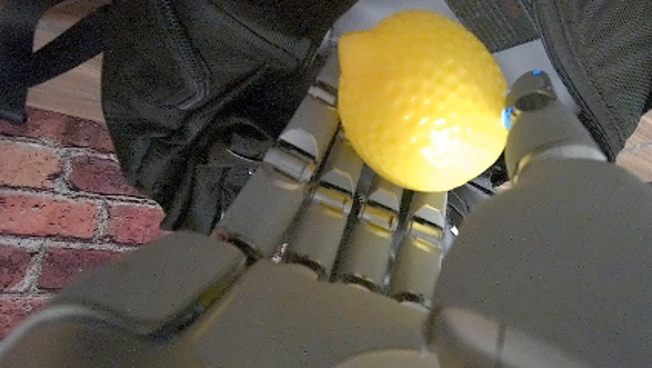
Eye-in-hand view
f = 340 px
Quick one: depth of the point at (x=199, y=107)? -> Depth: 0.250 m.
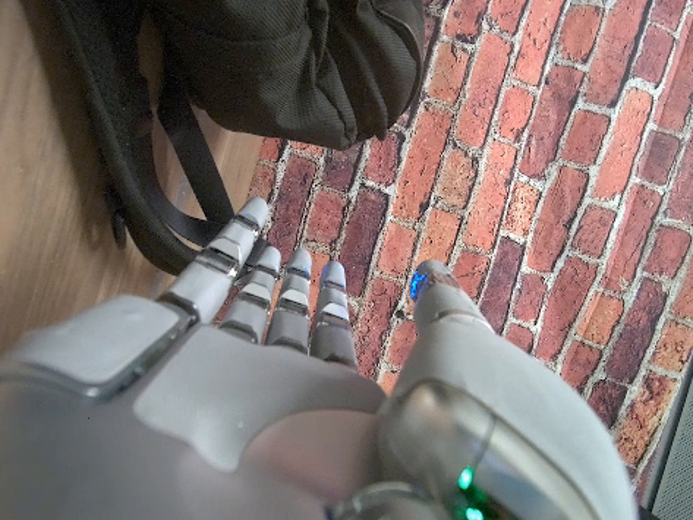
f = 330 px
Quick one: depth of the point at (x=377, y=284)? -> Depth: 0.610 m.
